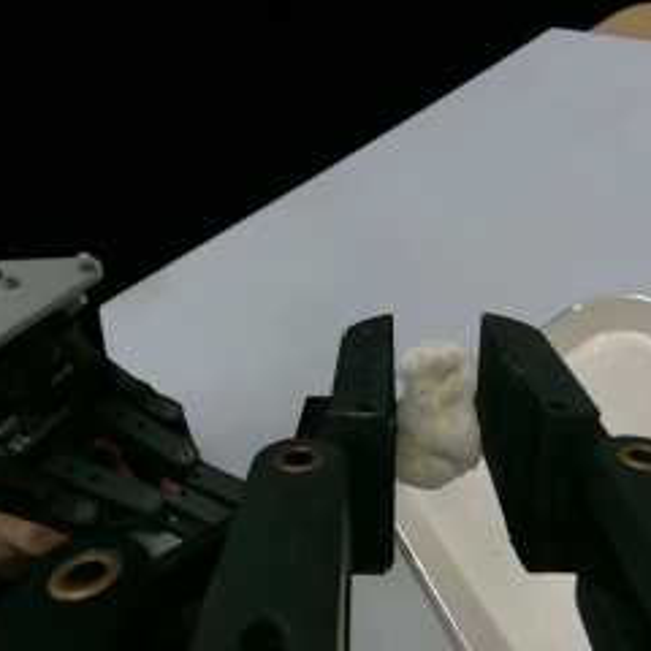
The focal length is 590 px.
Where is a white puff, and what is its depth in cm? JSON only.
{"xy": [438, 427], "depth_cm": 8.8}
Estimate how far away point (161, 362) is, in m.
0.422
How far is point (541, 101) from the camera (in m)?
0.479
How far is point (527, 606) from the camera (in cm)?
20.6
